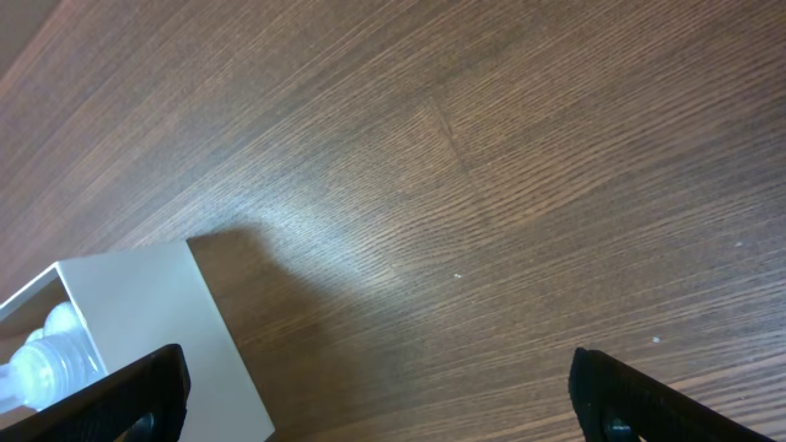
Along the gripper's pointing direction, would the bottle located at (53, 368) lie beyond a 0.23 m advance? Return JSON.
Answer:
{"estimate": false}
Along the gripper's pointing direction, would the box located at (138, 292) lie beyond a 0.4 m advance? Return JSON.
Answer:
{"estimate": false}
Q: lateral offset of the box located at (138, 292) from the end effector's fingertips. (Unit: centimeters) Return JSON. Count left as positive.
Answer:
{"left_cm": 18.7}
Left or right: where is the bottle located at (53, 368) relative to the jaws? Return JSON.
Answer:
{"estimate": "left"}
